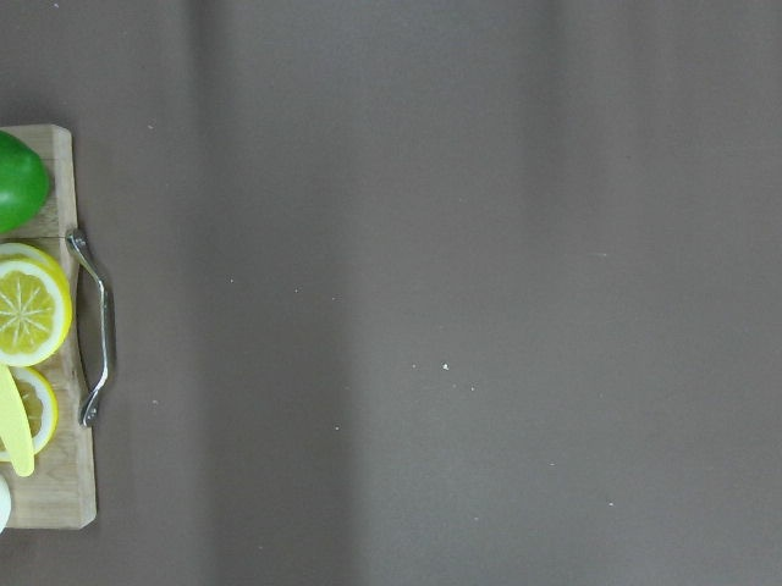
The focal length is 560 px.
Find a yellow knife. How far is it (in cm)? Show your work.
Position in the image: (15, 426)
Endpoints: (3, 365), (22, 475)
Apparent size = √((22 - 3)² + (475 - 365)²) = 112 px
True size ≈ 6.6 cm
Distance = focal length · true size / apparent size = 560 · 6.6 / 112 = 33.0 cm
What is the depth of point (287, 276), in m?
0.332
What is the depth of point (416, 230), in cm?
32.4
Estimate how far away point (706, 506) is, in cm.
32.1
